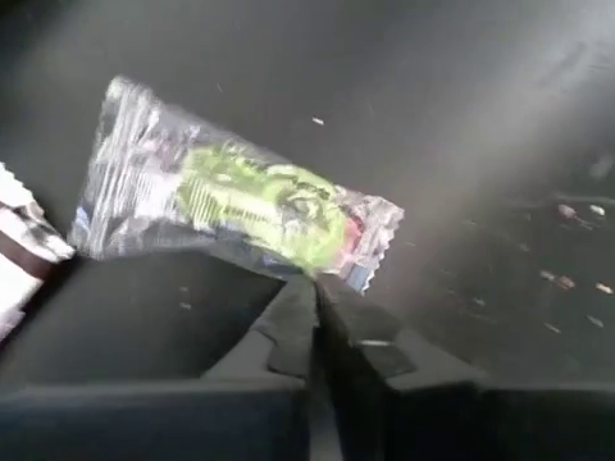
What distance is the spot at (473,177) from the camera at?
around 125 millimetres
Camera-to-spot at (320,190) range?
around 111 millimetres
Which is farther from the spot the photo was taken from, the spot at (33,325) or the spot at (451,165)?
the spot at (451,165)
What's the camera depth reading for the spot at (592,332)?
around 124 millimetres
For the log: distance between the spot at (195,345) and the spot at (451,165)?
around 87 millimetres
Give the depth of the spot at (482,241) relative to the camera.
around 122 millimetres
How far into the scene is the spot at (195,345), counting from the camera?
around 103 millimetres
